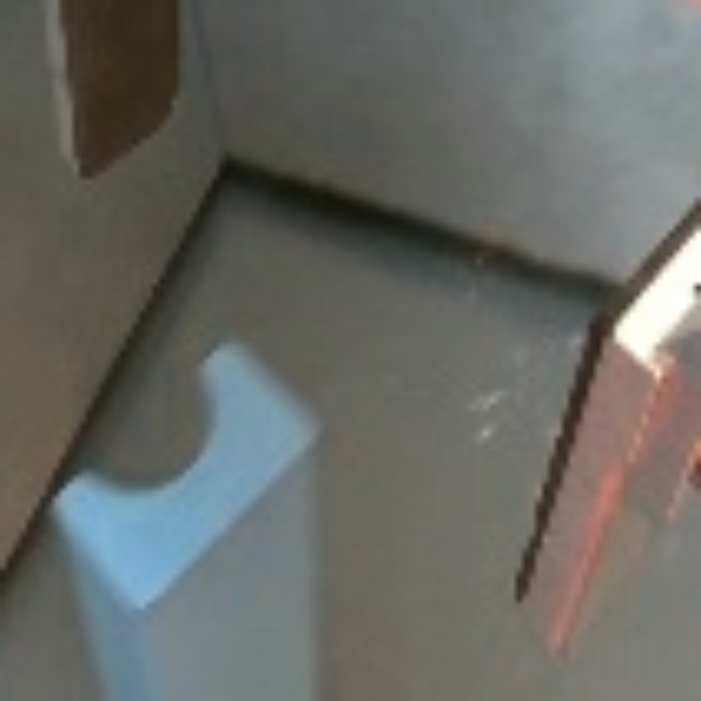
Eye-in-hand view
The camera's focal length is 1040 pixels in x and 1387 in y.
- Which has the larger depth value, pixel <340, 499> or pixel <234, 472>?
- Pixel <340, 499>
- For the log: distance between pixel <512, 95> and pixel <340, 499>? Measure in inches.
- 4.4 in
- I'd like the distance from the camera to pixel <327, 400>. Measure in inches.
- 12.3 in
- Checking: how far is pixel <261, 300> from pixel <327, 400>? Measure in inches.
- 1.5 in
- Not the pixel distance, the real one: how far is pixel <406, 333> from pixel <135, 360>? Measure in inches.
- 3.3 in
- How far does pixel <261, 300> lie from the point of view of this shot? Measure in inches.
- 13.1 in
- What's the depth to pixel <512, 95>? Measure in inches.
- 13.2 in
